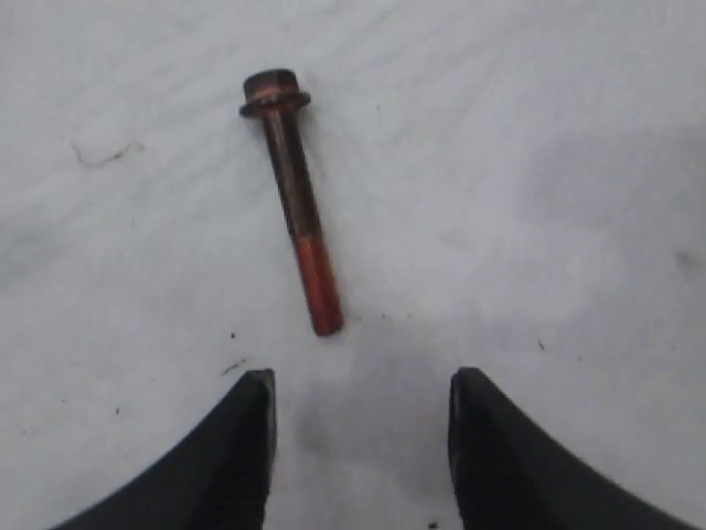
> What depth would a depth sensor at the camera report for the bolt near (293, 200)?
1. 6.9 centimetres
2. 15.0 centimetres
2. 15.0 centimetres
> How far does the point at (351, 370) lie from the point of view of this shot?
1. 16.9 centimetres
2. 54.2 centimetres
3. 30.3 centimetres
1. 16.9 centimetres
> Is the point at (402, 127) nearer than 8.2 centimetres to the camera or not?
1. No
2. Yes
1. No
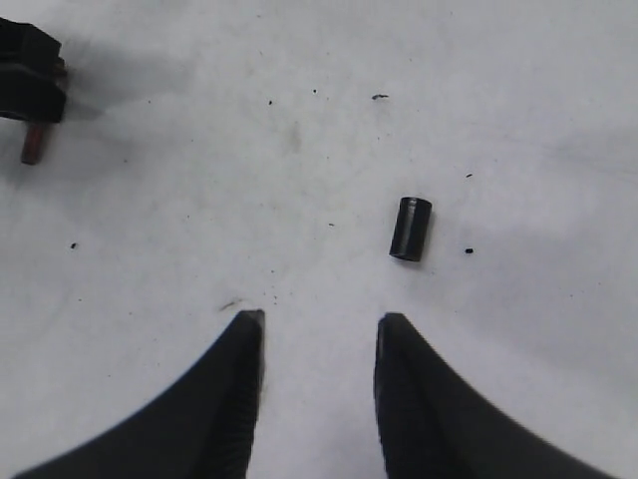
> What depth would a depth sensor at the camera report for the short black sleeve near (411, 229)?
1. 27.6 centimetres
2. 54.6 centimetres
1. 27.6 centimetres
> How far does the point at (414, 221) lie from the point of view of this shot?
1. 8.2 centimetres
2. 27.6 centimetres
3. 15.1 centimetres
2. 27.6 centimetres
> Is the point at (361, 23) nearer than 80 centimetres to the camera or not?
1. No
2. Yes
2. Yes
